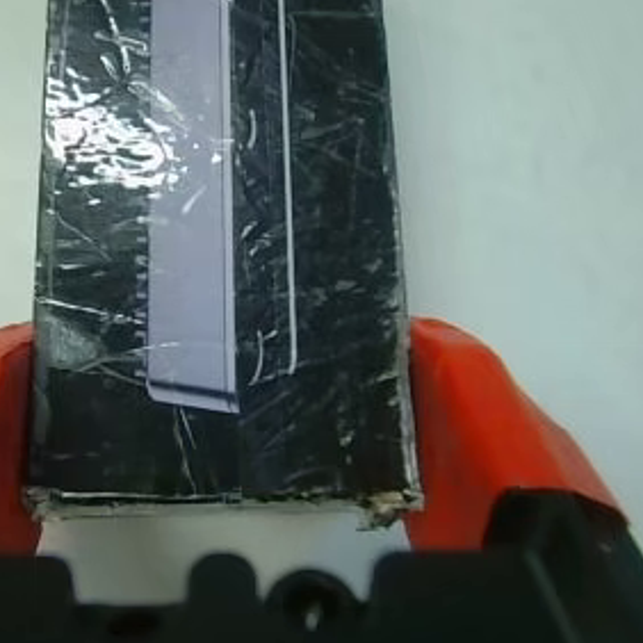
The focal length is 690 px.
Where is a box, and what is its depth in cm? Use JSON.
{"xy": [222, 306], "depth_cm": 10.6}
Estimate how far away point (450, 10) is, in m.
0.163
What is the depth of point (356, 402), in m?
0.104
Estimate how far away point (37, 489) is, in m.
0.101
